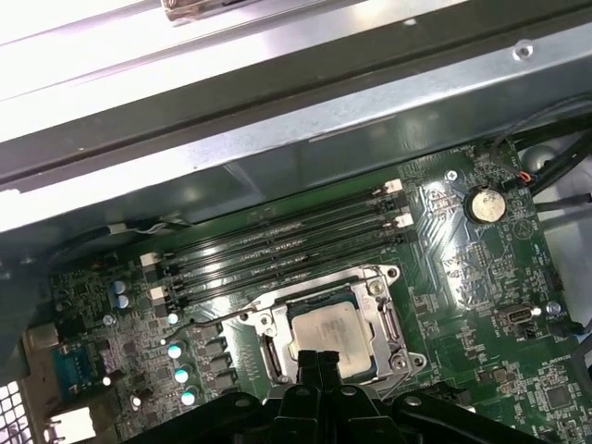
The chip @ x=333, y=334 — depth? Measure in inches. 8.5
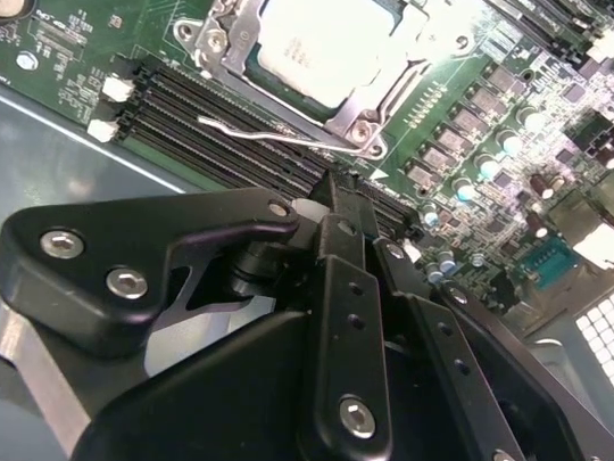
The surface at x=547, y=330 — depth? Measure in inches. 8.6
